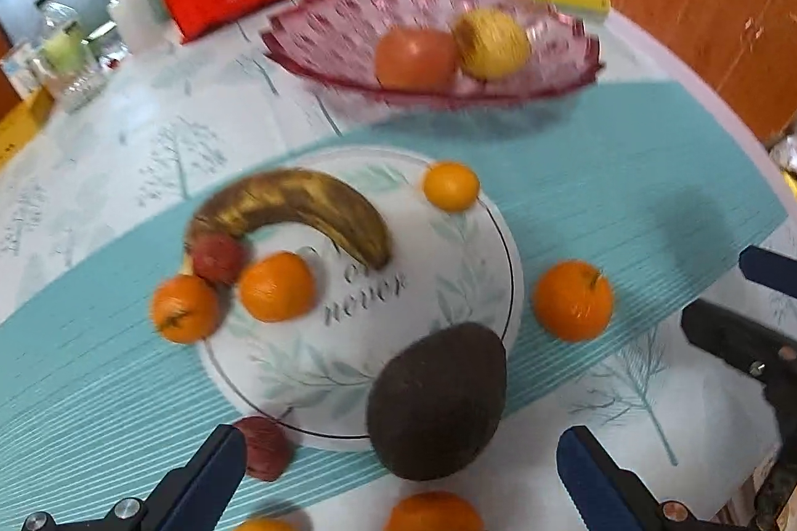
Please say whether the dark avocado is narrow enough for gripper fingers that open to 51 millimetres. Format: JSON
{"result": false}
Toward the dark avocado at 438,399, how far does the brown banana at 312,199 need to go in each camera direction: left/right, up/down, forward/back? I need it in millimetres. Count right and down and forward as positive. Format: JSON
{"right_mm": 66, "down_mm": 102, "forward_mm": -62}
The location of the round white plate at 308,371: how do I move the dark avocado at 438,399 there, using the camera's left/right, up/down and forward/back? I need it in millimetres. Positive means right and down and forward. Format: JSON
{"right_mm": -64, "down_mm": -4, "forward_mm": 55}
